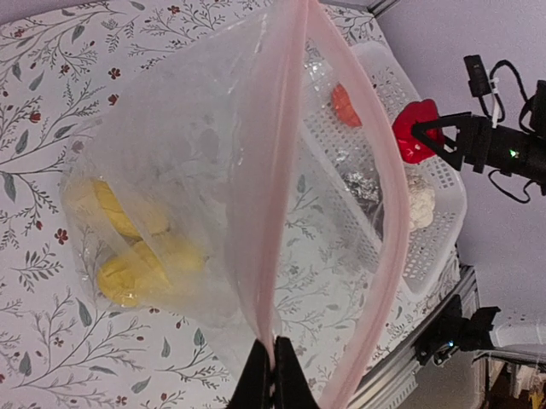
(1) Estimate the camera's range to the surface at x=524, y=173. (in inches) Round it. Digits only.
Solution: 10
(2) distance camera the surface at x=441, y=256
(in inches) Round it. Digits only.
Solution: 16
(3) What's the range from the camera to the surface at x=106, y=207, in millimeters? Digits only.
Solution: 294
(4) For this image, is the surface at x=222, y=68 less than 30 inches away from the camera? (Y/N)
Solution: Y
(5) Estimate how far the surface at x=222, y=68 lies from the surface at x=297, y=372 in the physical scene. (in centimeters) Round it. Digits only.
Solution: 38
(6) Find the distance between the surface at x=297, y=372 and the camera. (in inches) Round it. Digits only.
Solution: 3
